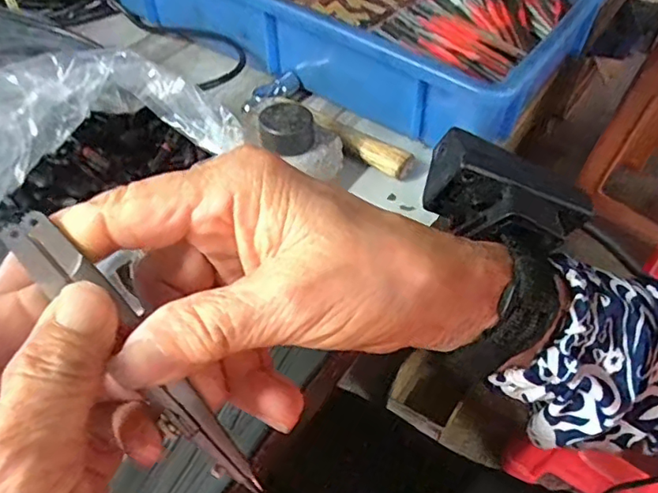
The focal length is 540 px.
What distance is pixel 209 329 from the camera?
6.38 inches

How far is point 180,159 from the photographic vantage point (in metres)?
0.423

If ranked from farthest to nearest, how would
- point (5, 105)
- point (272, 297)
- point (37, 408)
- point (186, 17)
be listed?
point (186, 17) > point (5, 105) > point (272, 297) > point (37, 408)

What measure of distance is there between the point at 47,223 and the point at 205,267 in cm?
4.7

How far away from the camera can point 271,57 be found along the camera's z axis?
0.513 meters

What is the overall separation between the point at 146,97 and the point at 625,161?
134.6 cm

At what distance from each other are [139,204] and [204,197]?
1.9cm

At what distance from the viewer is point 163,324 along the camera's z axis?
16.4cm

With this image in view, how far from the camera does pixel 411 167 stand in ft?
1.414

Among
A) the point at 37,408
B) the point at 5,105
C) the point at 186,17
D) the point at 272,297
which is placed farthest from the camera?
the point at 186,17

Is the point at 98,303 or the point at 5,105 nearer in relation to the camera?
the point at 98,303

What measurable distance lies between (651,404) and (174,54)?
50.4 centimetres

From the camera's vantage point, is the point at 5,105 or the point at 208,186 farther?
the point at 5,105

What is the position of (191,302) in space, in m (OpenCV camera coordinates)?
(-0.040, 0.018, 0.166)

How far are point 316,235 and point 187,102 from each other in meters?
0.281

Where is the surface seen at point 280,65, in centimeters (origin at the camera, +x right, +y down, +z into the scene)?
(-4.0, -15.8, 51.8)

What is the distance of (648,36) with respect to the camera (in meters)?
1.760

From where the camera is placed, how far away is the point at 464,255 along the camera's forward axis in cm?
18.5

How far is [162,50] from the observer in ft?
1.863

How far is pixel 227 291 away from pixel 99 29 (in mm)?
509

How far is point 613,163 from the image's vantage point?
142.3cm

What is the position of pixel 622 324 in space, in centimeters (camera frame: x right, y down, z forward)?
(12.7, 3.4, 21.8)

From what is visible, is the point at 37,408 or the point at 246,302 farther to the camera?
the point at 246,302
